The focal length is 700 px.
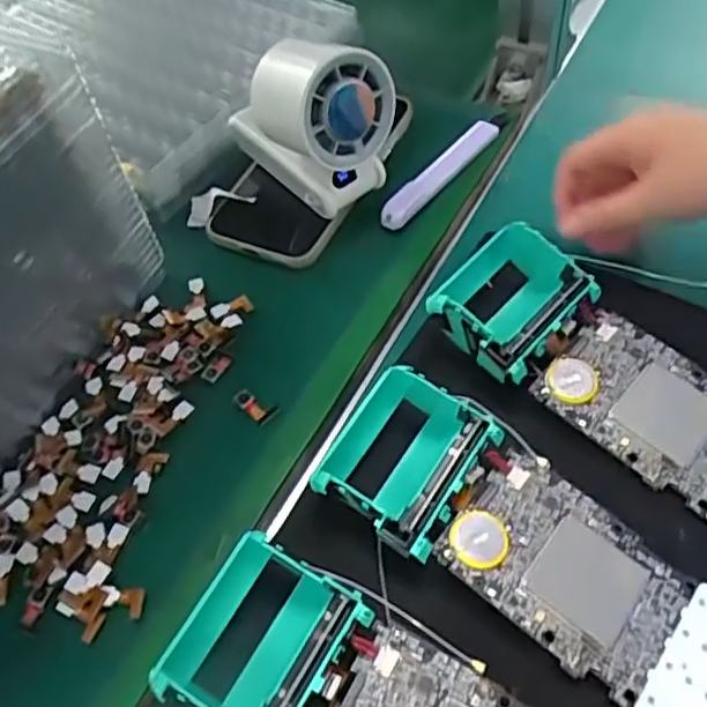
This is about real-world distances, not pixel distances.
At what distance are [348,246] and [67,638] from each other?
250 millimetres

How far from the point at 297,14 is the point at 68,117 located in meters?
0.270

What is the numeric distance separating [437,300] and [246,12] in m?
0.328

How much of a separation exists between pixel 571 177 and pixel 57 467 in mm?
318

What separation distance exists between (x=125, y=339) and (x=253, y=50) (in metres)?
0.248

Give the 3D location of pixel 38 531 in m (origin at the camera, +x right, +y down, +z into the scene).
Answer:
(-0.148, 0.084, 0.329)

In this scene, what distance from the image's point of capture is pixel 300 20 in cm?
53.2

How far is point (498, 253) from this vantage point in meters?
0.389

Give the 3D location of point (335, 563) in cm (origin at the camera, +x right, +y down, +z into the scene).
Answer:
(-0.8, 9.4, 31.5)

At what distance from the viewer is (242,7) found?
54.3cm

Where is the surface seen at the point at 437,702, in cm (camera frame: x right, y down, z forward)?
(3.2, 13.6, 27.2)

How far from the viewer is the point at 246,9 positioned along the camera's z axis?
542 millimetres

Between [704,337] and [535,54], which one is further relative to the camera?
[535,54]

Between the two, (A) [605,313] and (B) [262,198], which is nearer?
(A) [605,313]

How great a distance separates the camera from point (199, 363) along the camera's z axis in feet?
1.233

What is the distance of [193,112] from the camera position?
1.550 feet

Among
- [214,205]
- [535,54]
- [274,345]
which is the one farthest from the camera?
[535,54]

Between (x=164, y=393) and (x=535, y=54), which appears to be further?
(x=535, y=54)

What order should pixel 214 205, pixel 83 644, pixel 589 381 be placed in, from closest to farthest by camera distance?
pixel 83 644, pixel 589 381, pixel 214 205

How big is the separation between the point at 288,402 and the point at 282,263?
95 mm

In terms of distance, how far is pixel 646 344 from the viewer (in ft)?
1.176

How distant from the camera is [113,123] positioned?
1.519 ft

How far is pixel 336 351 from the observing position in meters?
0.374
